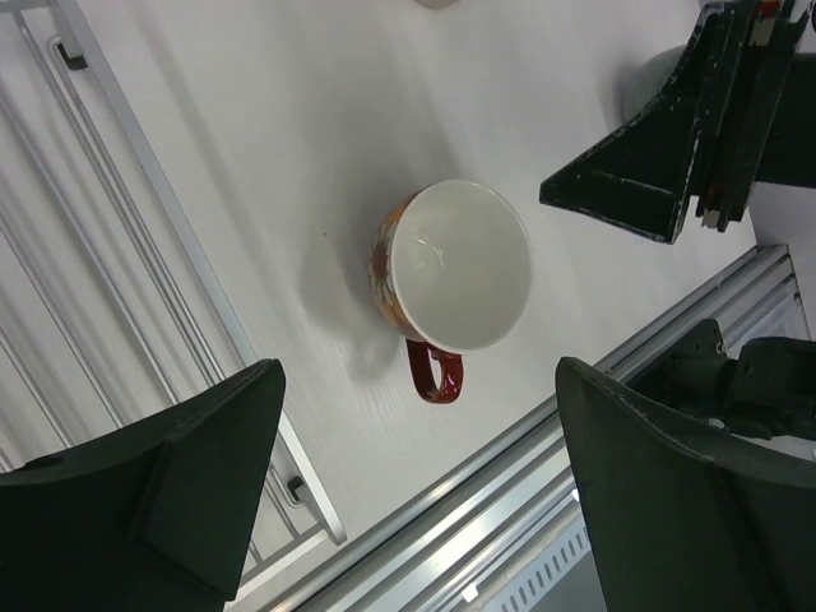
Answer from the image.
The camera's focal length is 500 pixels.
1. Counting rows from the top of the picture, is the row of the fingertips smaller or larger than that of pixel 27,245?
larger
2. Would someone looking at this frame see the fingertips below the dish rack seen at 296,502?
no
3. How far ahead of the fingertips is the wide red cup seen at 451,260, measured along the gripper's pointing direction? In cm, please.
19.4
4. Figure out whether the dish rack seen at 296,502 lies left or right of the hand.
left
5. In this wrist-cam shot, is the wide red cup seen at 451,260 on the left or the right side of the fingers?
right
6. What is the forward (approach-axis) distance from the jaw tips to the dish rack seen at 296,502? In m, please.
0.032
